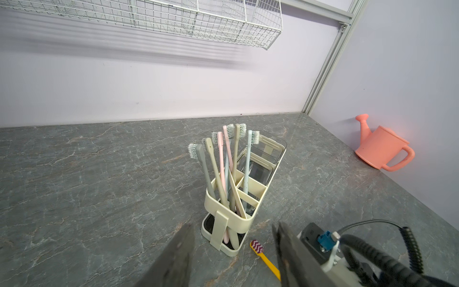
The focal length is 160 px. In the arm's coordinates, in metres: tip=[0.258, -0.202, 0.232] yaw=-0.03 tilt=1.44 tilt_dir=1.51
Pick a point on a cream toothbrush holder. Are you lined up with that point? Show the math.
Cream toothbrush holder: at (225, 218)
Where the gripper would land if lowered straight down: below the image
Error right in the image ≈ 0.016 m
Error up in the image ≈ 0.081 m
Image right, in the arm's axes = (cos(yaw), sin(yaw)) = (cos(-0.03), sin(-0.03)) = (1.000, -0.030)
Image up, in the arm's axes = (-sin(yaw), cos(yaw)) = (0.030, 1.000)
Move = error right · image right + error up · image up = 0.016 · (1.000, -0.030) + 0.081 · (0.030, 1.000) = (0.018, 0.081) m
Goal = tip + move = (0.258, -0.202) + (0.018, 0.081) = (0.276, -0.121) m
Distance to move = √(0.018² + 0.081²) = 0.083 m
Lined up (within 0.02 m)? 0.083 ≥ 0.02, so no
